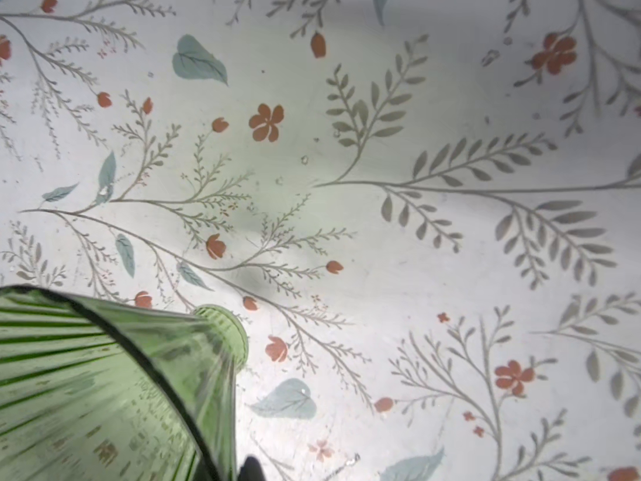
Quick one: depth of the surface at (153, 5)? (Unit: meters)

Approx. 0.186 meters

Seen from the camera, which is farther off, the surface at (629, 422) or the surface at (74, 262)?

The surface at (74, 262)

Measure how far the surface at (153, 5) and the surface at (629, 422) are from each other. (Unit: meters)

Approx. 0.259 meters

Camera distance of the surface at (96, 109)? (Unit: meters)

Approx. 0.195 meters

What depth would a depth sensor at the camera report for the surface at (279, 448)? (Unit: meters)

Approx. 0.194 meters

